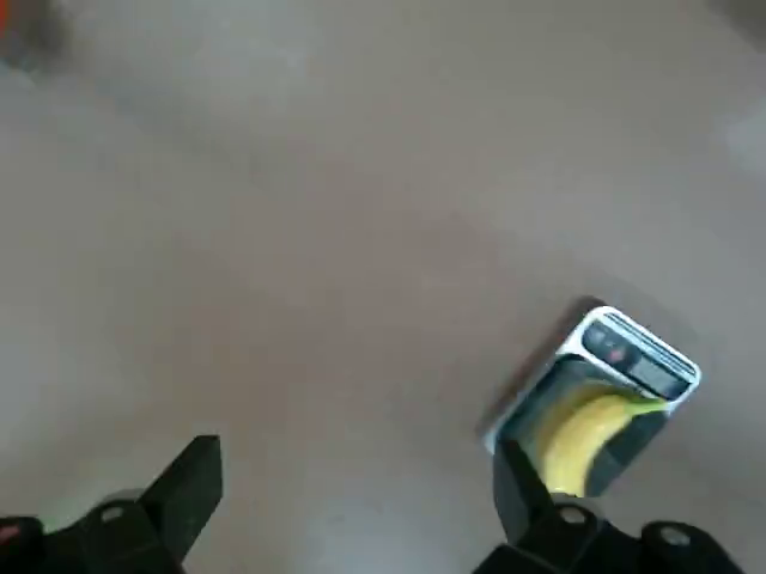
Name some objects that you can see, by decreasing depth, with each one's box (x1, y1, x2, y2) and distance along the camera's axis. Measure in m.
- yellow banana: [531, 379, 614, 465]; 0.492 m
- digital kitchen scale: [484, 304, 701, 496]; 0.484 m
- yellow banana: [541, 392, 664, 496]; 0.475 m

